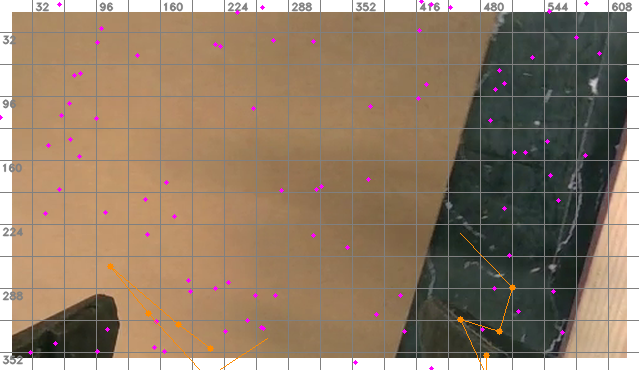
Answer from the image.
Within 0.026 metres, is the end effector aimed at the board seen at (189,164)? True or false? False.
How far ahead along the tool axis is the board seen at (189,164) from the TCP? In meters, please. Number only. 0.094
